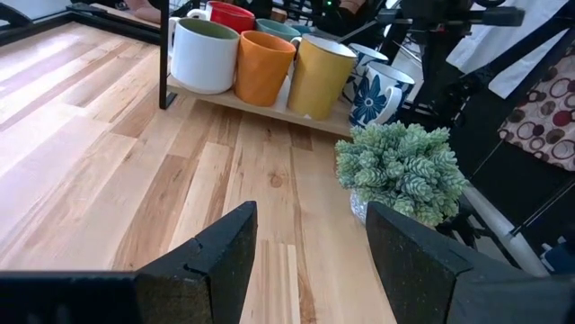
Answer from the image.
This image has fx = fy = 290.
Q: On which side of the gripper's jaws does the blue-flowered mug @ [386, 85] appear in the photo, left or right?
A: Right
Q: With the orange mug @ [266, 53] as the goal, is the required motion of the blue-flowered mug @ [386, 85] to the left or to the right in the image?
A: Left
Q: which way does the yellow mug @ [326, 58] move in the image to get to the wooden board @ [334, 125], up or down?
A: Down
Q: Determine whether the yellow mug @ [326, 58] lies to the left or right of the gripper fingers in image coordinates.
A: Right
Q: the spot where the wooden board @ [334, 125] is: what camera-relative move (left/right, up/down, forward/back) gets the orange mug @ [266, 53] there? I need it in metres. No need to be exact.
A: Right: 0.11 m; down: 0.09 m; forward: 0.09 m
